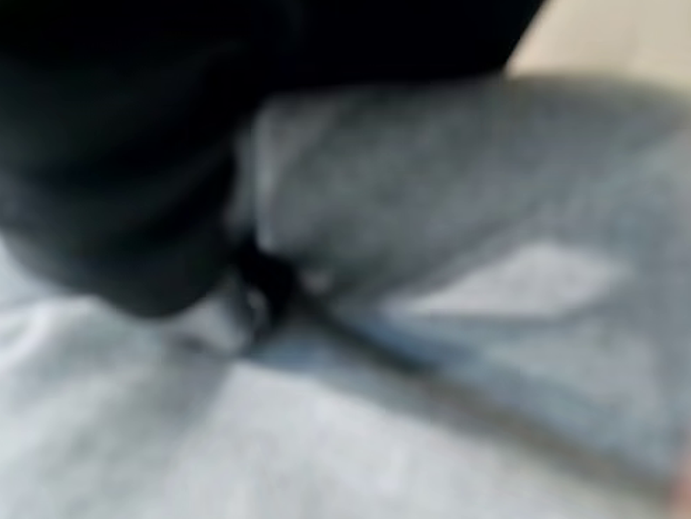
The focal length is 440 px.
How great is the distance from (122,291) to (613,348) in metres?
0.097

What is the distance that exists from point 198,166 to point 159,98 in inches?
0.50

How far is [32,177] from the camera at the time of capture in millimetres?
62

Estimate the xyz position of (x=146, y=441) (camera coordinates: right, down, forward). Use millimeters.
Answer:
(-41, 38, 86)

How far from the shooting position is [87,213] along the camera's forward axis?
67 mm

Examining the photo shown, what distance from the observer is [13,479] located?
79 millimetres

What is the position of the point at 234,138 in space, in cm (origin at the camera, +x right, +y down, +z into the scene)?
(-1.9, -2.0, 7.7)

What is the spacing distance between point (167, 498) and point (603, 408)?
87 mm

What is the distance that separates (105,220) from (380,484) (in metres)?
0.066

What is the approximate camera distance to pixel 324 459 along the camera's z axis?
82 millimetres

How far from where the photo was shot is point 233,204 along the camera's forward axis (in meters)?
0.084

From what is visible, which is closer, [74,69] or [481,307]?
[74,69]

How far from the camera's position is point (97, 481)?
8.1 cm

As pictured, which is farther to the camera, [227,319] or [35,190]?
[227,319]

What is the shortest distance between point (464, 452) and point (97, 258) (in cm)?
7.6

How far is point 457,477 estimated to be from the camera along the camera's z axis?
0.260ft

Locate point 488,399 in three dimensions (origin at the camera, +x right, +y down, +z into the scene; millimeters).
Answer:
(29, 28, 90)

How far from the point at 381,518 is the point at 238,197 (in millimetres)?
65

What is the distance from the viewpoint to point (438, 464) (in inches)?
3.18

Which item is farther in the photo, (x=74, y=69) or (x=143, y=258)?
(x=143, y=258)

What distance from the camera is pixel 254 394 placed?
0.090 meters
